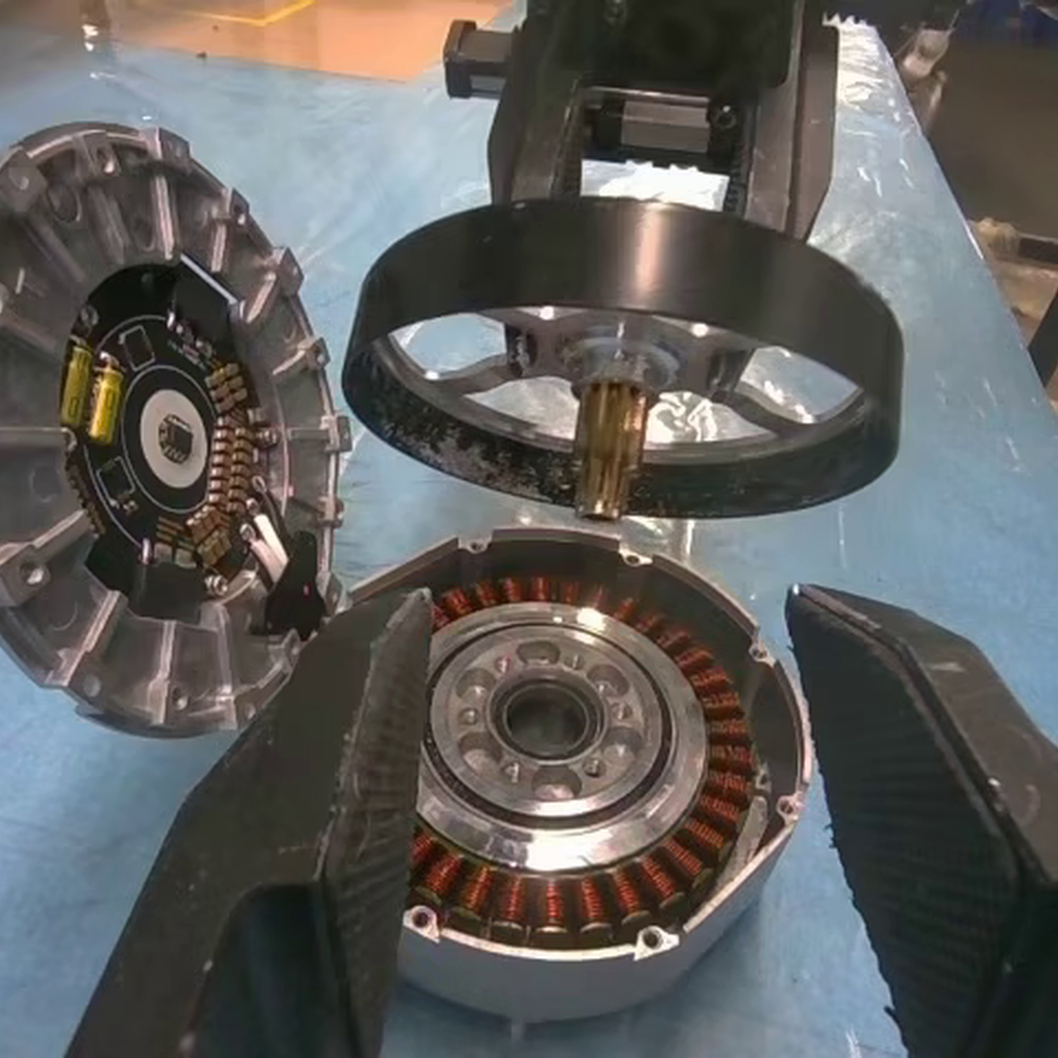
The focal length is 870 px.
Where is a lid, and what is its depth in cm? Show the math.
Pixel: (122, 391)
Edge pixels: (112, 721), (147, 129)
Span in the image = sqrt((147 - 112)**2 + (721 - 129)**2) = 593 px
Physical span ~ 8.7 cm
Depth = focal length * physical span / span in the image = 870 * 8.7 / 593 = 12.8 cm
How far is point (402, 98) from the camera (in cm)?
54.7
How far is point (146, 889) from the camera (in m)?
0.06
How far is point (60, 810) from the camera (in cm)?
16.9
